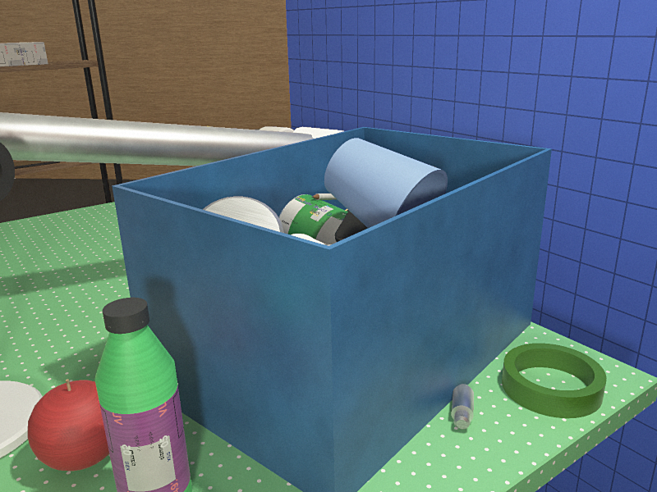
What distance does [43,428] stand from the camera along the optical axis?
460 mm

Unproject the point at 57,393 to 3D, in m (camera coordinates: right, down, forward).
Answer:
(-0.227, 0.124, 0.481)

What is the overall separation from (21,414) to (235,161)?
1.066ft

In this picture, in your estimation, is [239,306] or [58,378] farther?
[58,378]

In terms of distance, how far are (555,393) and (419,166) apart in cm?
25.2

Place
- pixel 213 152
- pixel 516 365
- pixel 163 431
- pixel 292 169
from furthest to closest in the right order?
1. pixel 213 152
2. pixel 292 169
3. pixel 516 365
4. pixel 163 431

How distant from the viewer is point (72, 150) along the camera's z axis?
666mm

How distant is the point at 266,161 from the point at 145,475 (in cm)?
36.2

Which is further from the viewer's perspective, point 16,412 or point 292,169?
point 292,169

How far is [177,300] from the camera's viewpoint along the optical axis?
506 millimetres

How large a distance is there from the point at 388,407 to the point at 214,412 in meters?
0.161

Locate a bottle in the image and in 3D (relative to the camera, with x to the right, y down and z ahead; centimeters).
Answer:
(140,403), at (-13.1, 11.0, 40.0)

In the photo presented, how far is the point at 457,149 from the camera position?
0.704 m

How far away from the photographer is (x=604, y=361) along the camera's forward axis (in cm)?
63.3

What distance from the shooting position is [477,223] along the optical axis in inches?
20.76

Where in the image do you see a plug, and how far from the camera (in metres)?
(462, 406), 0.533 metres

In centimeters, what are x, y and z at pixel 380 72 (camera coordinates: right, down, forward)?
(10.5, -35.1, 116.0)

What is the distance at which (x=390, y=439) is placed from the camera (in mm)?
489

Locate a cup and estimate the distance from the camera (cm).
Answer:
(380,181), 50.4 cm

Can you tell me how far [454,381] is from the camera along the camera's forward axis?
56.8cm
